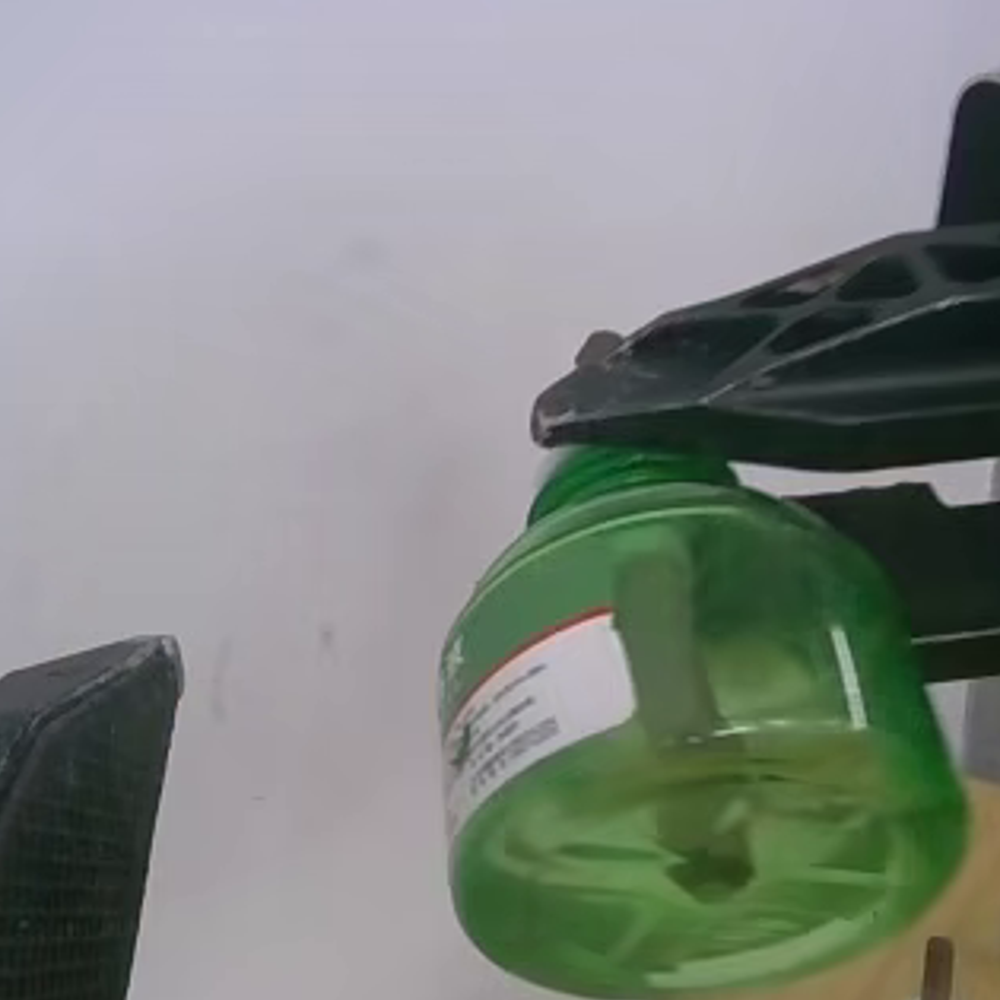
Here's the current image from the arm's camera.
Teleop here, how wide is the bottle seen at x=706, y=795 so I can set the jaws?

around 4 centimeters

Depth of the bottle seen at x=706, y=795 from the viewer?

around 10 centimeters

